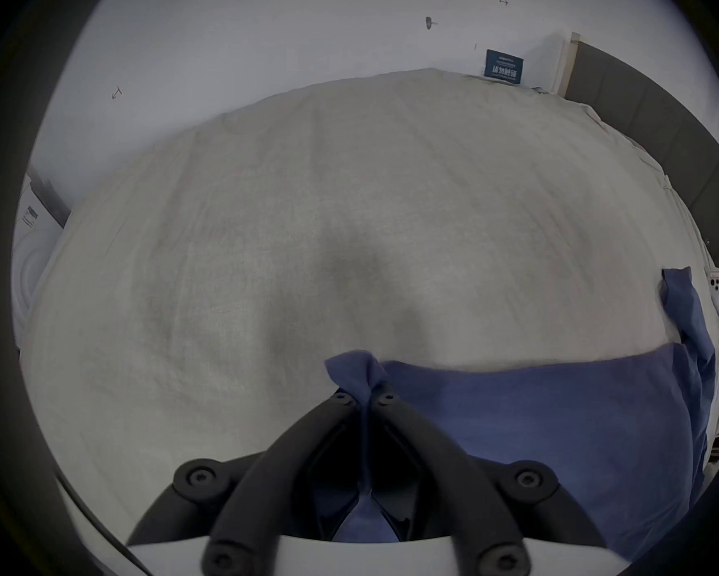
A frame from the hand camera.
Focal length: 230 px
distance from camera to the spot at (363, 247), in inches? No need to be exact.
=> 6 in
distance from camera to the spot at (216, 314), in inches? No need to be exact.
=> 6 in
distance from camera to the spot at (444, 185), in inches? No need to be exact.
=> 7 in
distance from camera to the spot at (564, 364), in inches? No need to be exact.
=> 4 in
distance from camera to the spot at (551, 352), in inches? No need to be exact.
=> 4 in
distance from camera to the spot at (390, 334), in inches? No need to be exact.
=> 5 in
